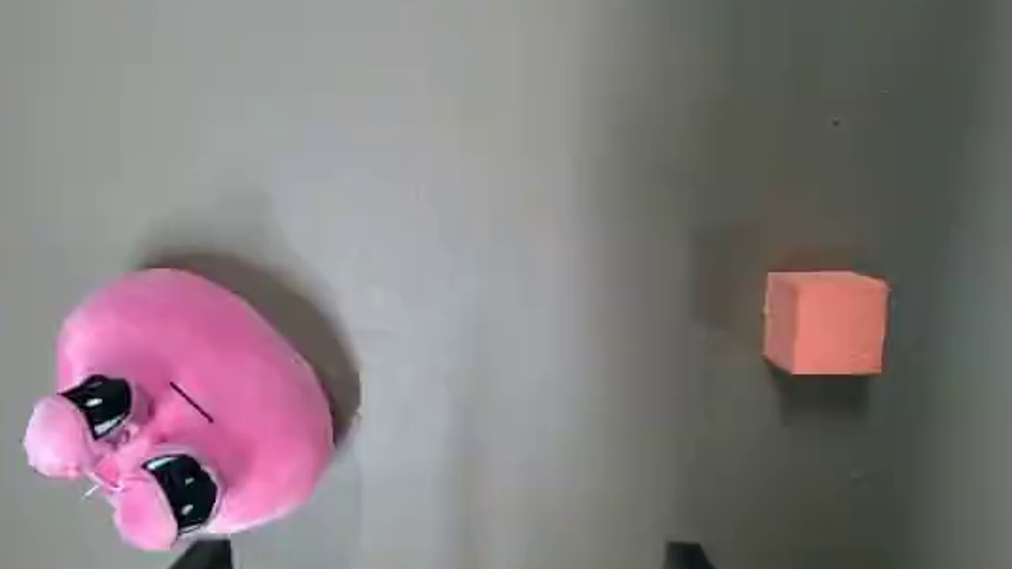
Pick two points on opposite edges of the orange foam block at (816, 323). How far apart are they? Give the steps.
Actual span: about 8.0 cm
Opposite edges: (765, 323), (886, 323)
Span in pixels = 886 - 765 = 121 px
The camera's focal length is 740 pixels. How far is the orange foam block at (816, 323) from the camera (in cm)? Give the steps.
Distance = focal length * actual span / span in pixels = 740 * 8.0 / 121 = 48.9 cm
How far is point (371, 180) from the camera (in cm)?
53.2
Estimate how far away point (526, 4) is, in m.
0.506
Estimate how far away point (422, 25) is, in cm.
51.0
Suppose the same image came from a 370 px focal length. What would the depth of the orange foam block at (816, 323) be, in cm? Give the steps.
Distance = focal length * actual span / span in pixels = 370 * 8.0 / 121 = 24.5 cm
